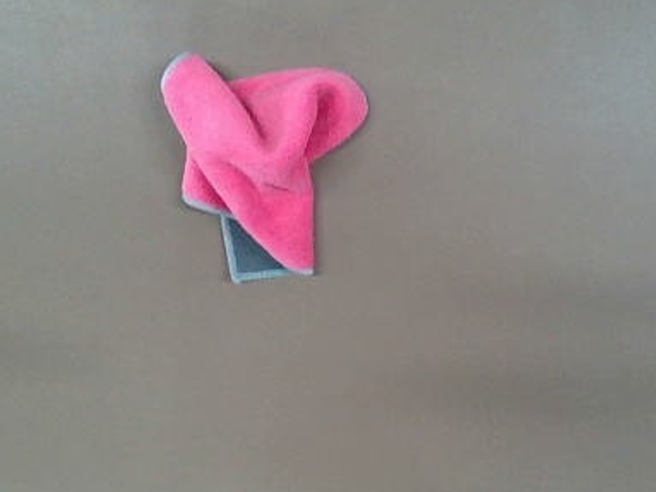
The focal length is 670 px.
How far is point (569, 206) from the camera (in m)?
0.564
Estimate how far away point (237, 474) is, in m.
0.619
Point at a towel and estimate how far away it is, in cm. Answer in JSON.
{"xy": [254, 131], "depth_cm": 49.1}
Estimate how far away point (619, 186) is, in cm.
56.1
